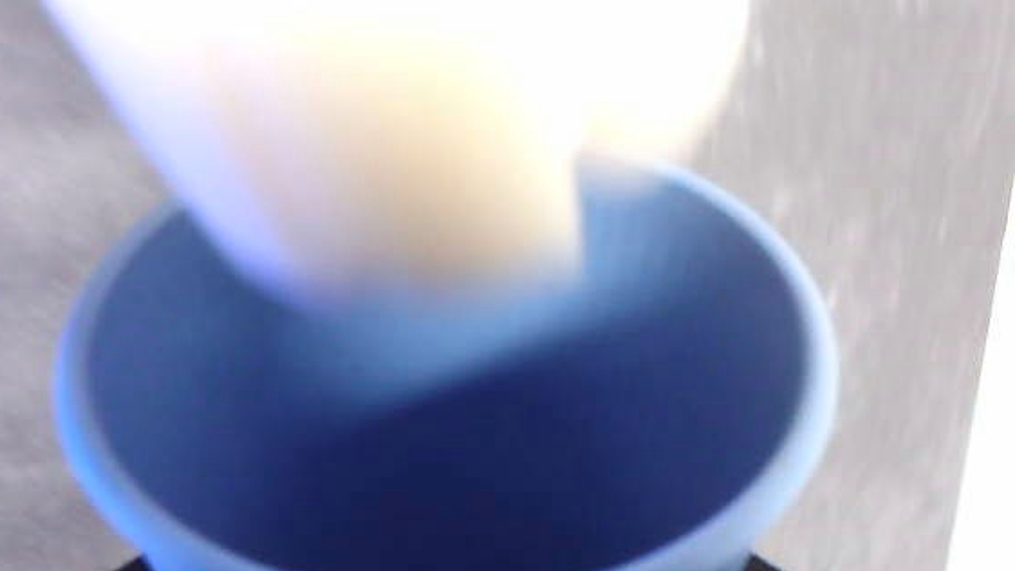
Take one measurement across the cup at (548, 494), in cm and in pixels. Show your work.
True size ≈ 5.7 cm
Edges: (119, 530), (808, 473)
Apparent size = √((808 - 119)² + (530 - 473)²) = 691 px
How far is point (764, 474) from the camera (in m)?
0.071
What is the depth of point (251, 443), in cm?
11.6
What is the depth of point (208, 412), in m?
0.105
